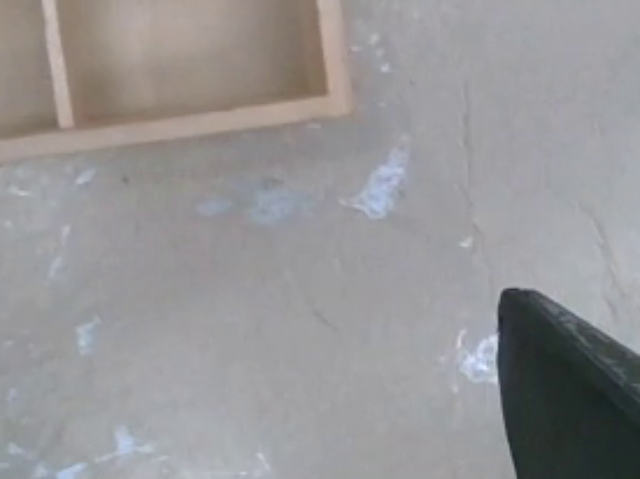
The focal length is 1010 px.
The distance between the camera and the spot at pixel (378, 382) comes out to 0.346 metres.
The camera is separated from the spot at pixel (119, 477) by 0.341 metres.
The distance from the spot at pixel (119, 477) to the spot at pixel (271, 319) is 0.073 metres.
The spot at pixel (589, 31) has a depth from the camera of 0.335 metres.
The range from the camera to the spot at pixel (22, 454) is 0.336 metres.
